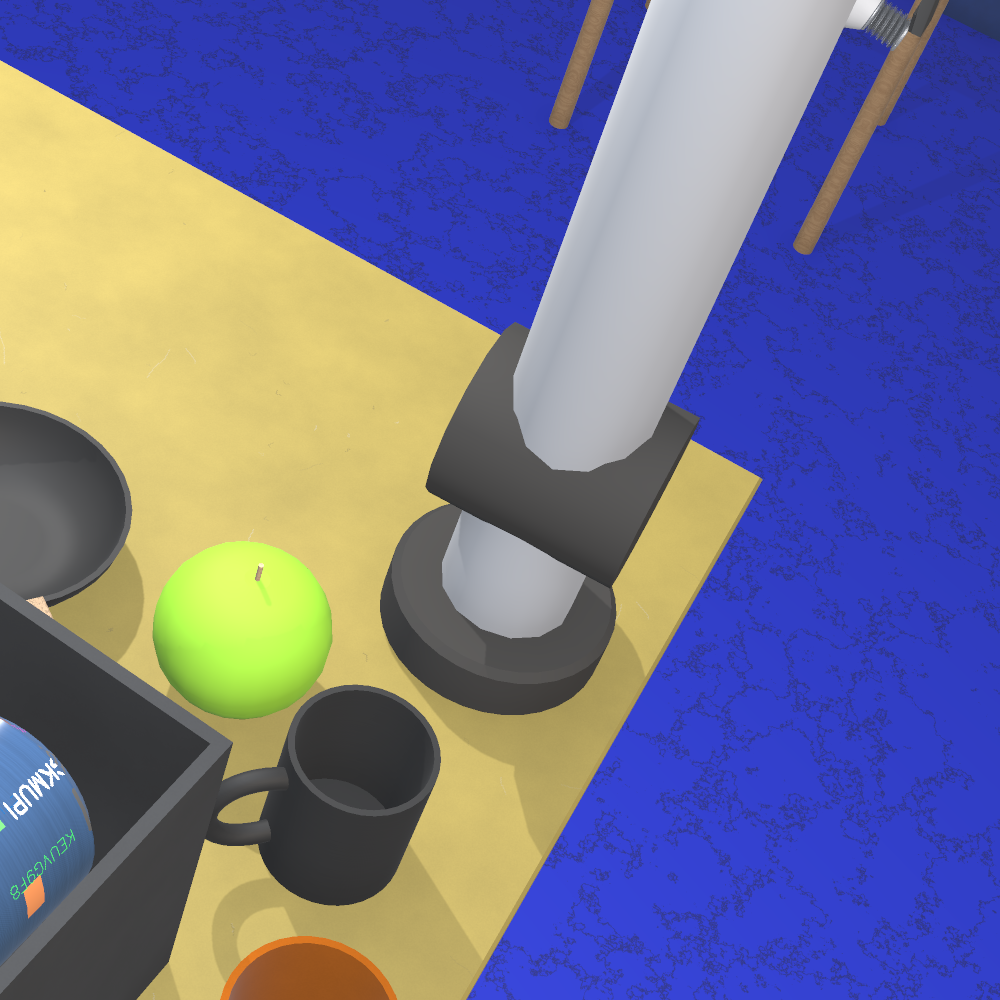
Range to the mug near column 355, row 770?
around 895 mm

camera to the surface at column 422, row 614 distance pls
around 942 mm

Which of these two is further from the camera: the surface at column 90, row 862, the surface at column 204, row 567?
the surface at column 204, row 567

